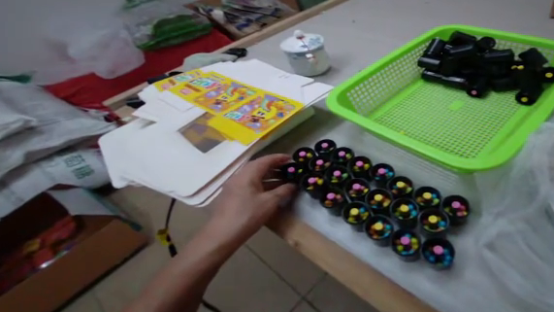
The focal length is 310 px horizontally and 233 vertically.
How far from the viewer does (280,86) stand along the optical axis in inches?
20.04

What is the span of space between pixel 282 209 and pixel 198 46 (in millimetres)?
1467

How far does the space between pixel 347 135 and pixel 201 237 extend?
254 mm

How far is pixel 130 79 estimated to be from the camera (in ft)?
5.489

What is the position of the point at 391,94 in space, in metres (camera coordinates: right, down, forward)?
(0.187, -0.131, 0.490)

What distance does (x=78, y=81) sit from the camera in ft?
5.242

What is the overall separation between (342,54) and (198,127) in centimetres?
37.6

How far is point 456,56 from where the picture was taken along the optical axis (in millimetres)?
421

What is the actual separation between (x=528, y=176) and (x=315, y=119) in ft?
1.113

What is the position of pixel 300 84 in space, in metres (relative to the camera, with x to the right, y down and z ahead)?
(0.033, -0.151, 0.500)

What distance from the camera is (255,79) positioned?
551mm

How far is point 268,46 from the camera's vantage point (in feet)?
2.547

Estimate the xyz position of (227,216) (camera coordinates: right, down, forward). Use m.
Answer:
(-0.043, 0.074, 0.363)

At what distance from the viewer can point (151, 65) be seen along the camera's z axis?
1665 mm

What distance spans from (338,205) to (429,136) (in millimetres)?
176

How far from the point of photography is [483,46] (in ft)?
1.344

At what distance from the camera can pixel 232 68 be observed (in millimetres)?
622

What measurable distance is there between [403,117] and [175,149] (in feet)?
1.093
